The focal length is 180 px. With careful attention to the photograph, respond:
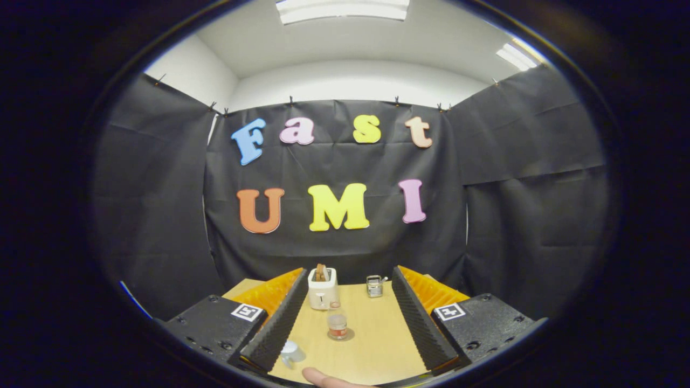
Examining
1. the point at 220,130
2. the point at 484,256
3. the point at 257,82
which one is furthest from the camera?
the point at 257,82

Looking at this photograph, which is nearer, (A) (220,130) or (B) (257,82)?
(A) (220,130)

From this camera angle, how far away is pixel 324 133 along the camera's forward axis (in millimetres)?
1072

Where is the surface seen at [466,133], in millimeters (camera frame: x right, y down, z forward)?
(841, -553, 983)

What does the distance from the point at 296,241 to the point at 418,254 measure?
2.477ft

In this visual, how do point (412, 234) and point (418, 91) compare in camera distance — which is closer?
point (412, 234)

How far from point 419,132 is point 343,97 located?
25.72 inches

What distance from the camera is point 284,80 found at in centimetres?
114.2

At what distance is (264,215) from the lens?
3.201 feet

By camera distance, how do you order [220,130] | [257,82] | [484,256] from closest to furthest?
[484,256]
[220,130]
[257,82]

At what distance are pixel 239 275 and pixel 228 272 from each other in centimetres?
8.8

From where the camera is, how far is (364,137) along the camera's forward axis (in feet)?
3.559

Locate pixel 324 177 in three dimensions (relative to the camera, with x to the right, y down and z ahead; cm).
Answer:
(-14.9, -16.3, 103.8)

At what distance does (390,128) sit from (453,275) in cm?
130.3

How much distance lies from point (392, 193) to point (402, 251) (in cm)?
41.7

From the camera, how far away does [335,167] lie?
41.37 inches

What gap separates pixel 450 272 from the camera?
3.373 feet

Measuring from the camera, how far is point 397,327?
449 mm

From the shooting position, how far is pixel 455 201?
1063 millimetres

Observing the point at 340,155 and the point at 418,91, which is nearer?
the point at 340,155

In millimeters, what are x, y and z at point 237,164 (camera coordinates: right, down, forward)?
(-756, -281, 1002)

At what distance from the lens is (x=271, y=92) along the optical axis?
1.122 m

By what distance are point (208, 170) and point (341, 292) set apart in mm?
1214
